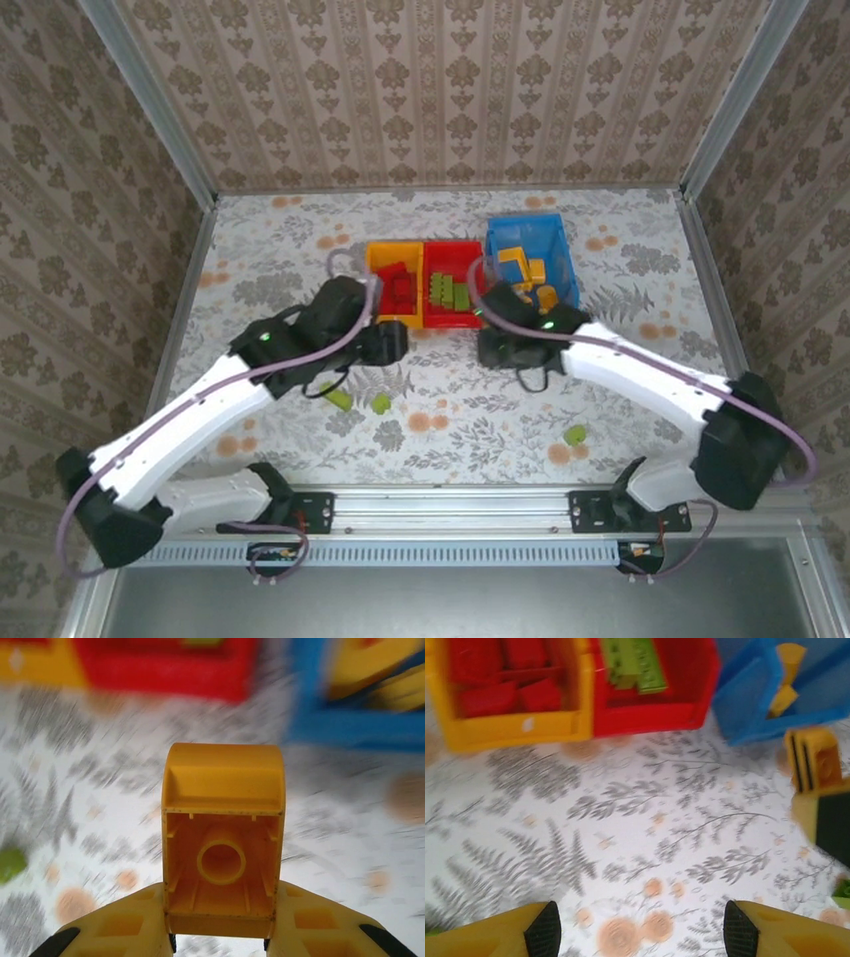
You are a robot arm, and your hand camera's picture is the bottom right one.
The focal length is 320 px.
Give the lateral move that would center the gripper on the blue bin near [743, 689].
Should be 10.2 centimetres right.

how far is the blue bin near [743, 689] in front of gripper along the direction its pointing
25.6 centimetres forward.

